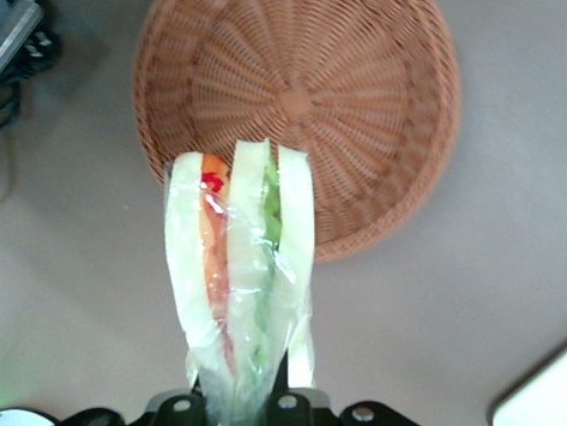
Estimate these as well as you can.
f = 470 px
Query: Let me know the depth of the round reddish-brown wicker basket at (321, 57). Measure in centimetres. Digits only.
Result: 43.6
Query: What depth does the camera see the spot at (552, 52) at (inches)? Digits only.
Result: 15.8
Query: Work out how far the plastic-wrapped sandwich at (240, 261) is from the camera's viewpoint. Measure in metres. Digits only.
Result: 0.130
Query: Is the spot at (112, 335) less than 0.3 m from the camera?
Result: No.
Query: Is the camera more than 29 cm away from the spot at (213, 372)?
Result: No.
